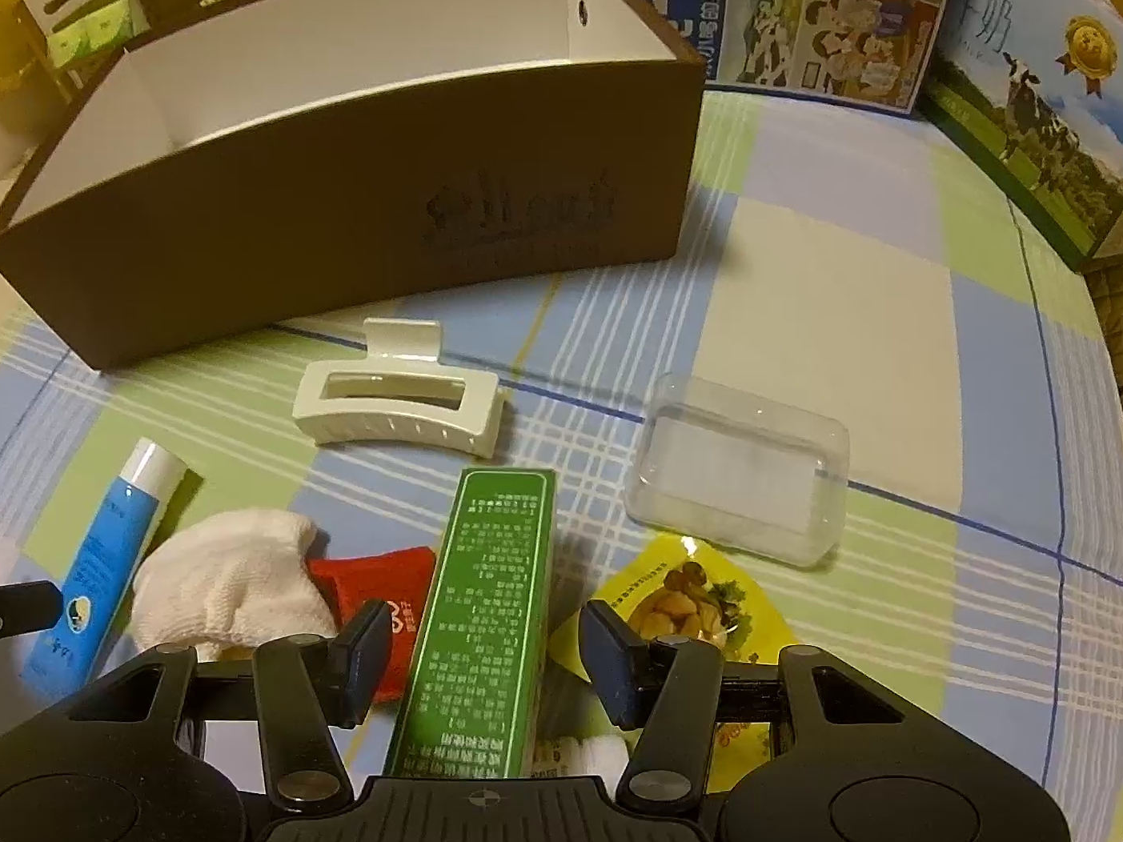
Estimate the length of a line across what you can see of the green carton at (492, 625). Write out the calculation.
True size ≈ 3.1 cm
Edges: (423, 616), (545, 633)
Size in the image = √((545 − 423)² + (633 − 616)²) = 123 px
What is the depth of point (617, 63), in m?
0.184
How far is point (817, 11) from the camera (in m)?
0.280
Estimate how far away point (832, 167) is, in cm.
31.6
